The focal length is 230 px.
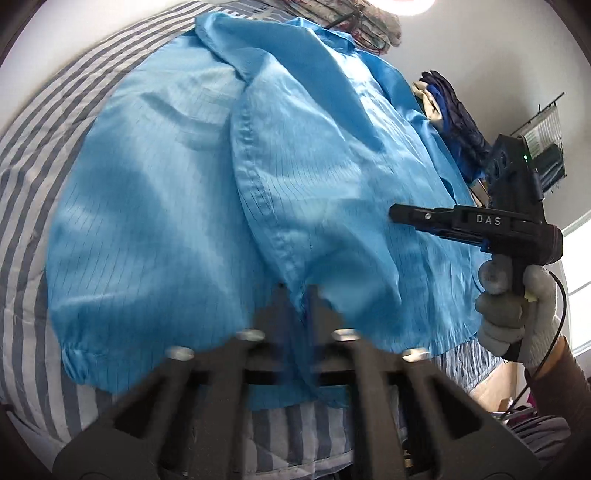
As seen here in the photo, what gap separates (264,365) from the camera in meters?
0.064

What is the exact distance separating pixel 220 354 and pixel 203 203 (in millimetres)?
82

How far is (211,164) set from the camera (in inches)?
5.16

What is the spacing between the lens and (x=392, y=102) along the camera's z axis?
19.25 inches

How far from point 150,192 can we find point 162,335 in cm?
7.1

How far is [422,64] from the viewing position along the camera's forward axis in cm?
129.2

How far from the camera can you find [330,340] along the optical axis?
0.071 meters

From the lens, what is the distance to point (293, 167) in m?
0.137

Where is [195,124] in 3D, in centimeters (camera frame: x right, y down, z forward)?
(-7.1, -7.7, 13.7)

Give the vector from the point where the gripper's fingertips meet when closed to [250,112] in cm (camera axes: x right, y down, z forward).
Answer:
(-3.0, -11.9, 0.9)

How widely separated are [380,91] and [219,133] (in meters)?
0.541

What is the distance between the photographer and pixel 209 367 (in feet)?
0.199

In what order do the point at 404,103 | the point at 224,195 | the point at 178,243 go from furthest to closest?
the point at 404,103 > the point at 224,195 > the point at 178,243

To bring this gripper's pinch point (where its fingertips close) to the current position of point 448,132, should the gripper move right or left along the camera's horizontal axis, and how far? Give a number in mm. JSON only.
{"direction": "right", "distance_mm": 417}

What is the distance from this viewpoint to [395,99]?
48.7 cm

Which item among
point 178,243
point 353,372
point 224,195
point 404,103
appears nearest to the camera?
point 353,372

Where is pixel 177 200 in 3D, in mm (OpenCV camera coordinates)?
(-62, -18, 109)

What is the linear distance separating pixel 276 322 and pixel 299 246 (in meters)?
0.049

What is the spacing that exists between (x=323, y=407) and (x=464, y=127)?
0.680 meters

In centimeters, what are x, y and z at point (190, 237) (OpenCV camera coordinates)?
(-5.2, 0.1, 10.5)

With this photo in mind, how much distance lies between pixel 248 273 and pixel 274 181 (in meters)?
0.054

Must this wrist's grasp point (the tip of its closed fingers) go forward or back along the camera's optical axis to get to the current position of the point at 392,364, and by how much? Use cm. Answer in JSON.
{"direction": "back", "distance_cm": 7.1}

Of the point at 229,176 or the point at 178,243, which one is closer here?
the point at 178,243

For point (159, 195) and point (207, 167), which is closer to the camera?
point (159, 195)

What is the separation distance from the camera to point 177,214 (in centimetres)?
10.5

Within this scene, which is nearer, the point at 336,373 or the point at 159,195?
the point at 336,373

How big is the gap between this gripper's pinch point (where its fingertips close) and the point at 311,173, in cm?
7.5
